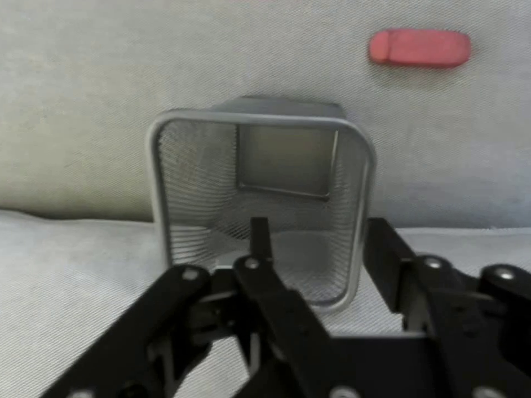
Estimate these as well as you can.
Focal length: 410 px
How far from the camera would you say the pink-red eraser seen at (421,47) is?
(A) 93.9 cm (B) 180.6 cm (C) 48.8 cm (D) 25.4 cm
D
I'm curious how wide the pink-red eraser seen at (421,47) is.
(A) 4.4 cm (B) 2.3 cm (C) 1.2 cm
B
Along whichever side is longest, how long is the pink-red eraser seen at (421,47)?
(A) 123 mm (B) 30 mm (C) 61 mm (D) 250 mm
C
